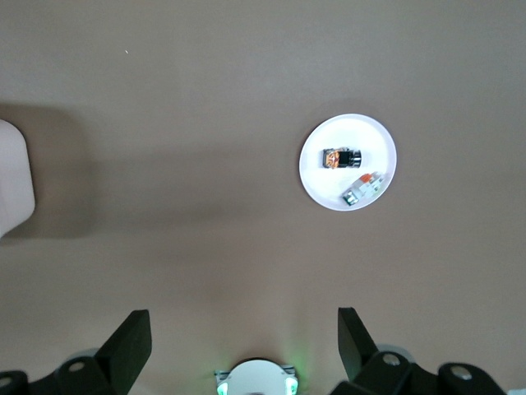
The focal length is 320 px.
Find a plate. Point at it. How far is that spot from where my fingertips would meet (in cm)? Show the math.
Where the fingertips would meet: at (244, 314), depth: about 16.4 cm
Plate: at (353, 131), depth: about 59.5 cm
Forward = object depth - fingertip depth = 59.5 - 16.4 = 43.1 cm
Right of the fingertips: about 17.7 cm
Down from the fingertips: about -18.6 cm
Distance = sqrt(forward^2 + right^2 + down^2) = sqrt(43.1^2 + 17.7^2 + (-18.6)^2) = 50.2 cm
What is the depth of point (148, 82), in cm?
56.4
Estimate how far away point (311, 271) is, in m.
0.679
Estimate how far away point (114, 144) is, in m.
0.592
